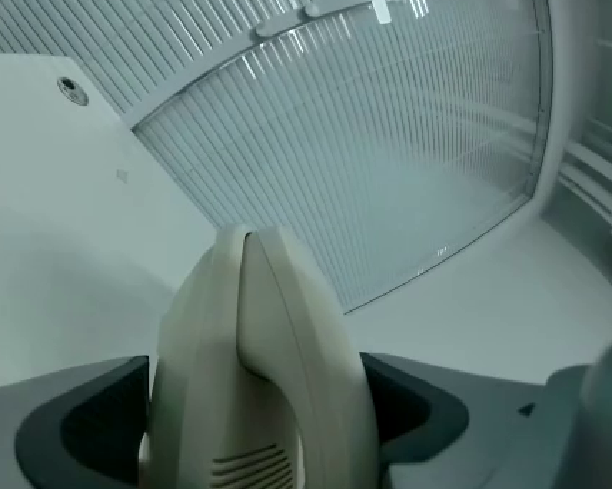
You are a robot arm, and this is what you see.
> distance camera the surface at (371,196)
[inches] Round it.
The camera is 27 inches from the surface at (371,196).
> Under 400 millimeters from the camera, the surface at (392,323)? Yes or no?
No.
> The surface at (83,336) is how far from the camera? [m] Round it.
About 0.11 meters.
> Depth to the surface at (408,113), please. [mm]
I'd estimate 550 millimeters.
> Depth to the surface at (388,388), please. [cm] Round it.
Estimated at 8 centimeters.
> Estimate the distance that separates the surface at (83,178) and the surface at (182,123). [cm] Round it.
roughly 28 centimeters
